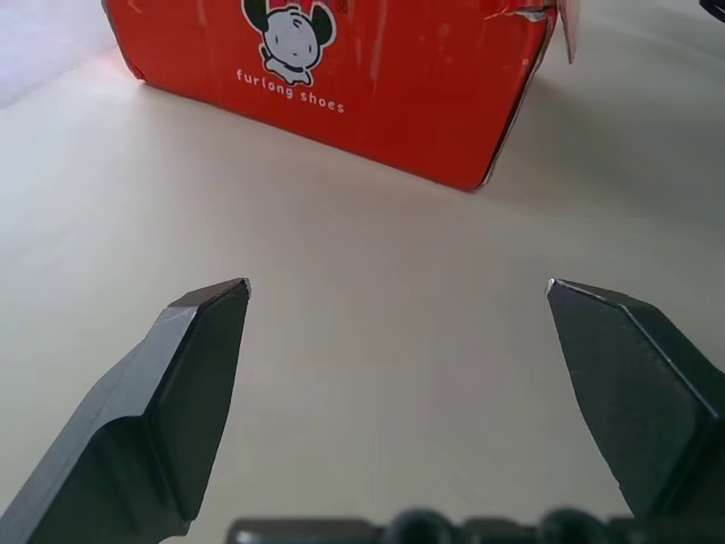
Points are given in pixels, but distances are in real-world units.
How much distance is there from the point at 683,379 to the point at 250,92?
0.22 metres

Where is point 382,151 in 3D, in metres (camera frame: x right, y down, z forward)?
(0.009, -0.059, 0.217)

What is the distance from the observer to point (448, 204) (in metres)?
0.21

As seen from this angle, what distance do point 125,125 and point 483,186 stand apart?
0.18 metres

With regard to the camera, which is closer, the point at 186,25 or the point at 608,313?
the point at 608,313

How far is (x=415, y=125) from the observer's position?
8.00 inches

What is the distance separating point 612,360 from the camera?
3.04 inches

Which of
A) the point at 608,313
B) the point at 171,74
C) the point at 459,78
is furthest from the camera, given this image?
the point at 171,74

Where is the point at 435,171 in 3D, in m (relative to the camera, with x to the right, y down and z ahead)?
(0.034, -0.048, 0.214)

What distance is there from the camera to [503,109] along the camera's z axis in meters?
0.18

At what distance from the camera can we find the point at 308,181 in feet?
0.68

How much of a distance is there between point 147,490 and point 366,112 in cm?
18.2

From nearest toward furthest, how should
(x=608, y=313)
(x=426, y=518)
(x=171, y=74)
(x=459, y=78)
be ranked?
(x=426, y=518) → (x=608, y=313) → (x=459, y=78) → (x=171, y=74)

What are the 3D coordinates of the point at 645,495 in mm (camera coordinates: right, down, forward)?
(43, 34, 68)

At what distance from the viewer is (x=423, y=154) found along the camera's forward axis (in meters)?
0.21

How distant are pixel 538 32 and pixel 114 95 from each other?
209 mm

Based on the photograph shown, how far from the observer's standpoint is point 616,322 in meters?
0.08

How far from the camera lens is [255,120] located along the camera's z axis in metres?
0.23

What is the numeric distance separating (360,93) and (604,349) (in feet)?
0.53

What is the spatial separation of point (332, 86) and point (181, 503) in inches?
7.26

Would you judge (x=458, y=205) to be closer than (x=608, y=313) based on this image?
No

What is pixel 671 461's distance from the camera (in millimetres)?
63

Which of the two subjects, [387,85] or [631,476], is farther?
[387,85]
